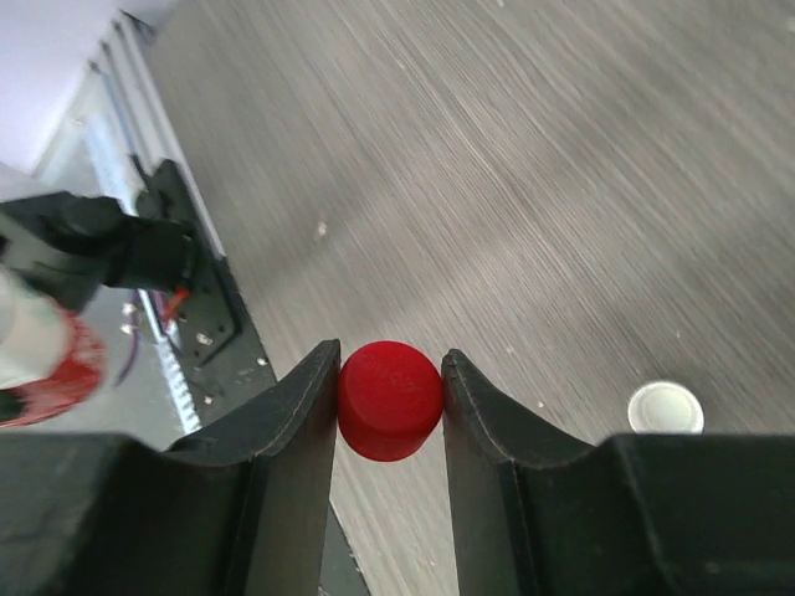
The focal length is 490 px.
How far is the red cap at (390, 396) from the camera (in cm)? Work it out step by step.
True size ≈ 3.2 cm
Edge pixels: (390, 342), (390, 461)
Size in pixels = 461 - 342 = 119 px
Depth = focal length · true size / size in pixels = 490 · 3.2 / 119 = 13.2 cm
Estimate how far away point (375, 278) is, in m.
0.332
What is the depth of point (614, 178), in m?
0.251
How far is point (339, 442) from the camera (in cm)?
34.4
